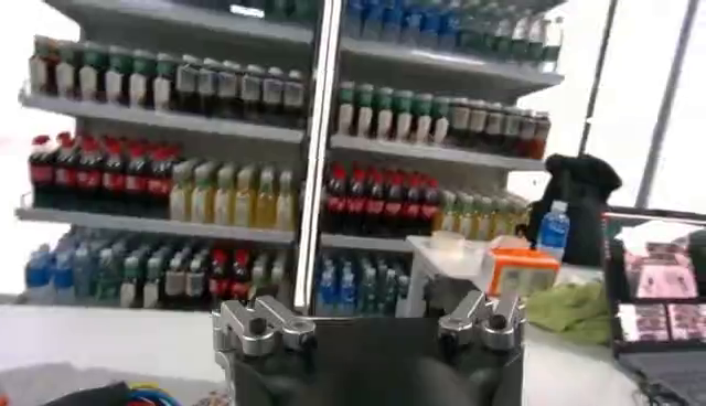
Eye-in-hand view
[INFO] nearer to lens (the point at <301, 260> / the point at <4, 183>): The point at <301, 260>
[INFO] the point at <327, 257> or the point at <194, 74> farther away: The point at <327, 257>
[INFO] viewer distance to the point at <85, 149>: 1.21 m
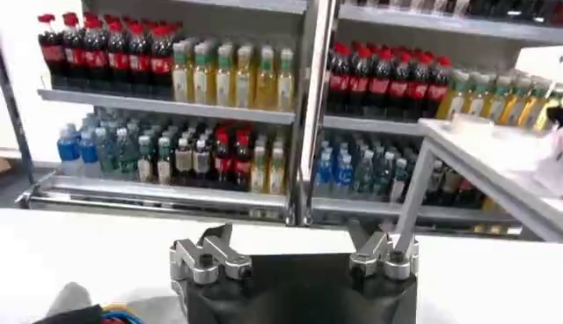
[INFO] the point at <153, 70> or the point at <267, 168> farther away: The point at <267, 168>
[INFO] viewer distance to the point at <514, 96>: 1.03 m
